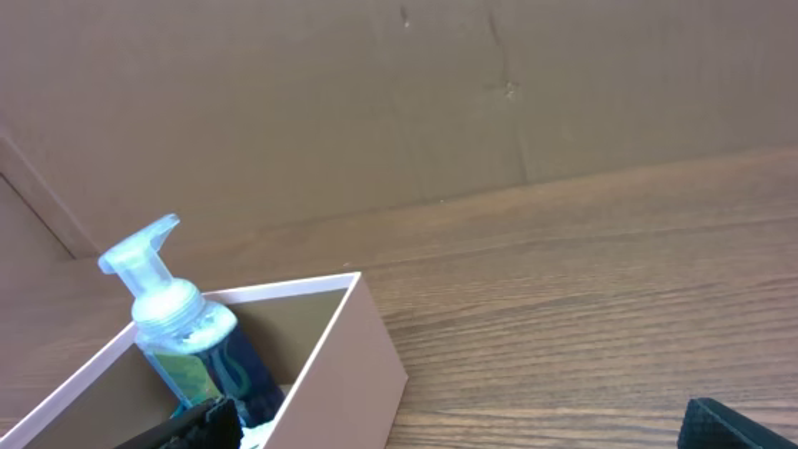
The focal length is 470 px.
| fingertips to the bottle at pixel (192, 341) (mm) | 275 |
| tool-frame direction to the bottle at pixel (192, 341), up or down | down |
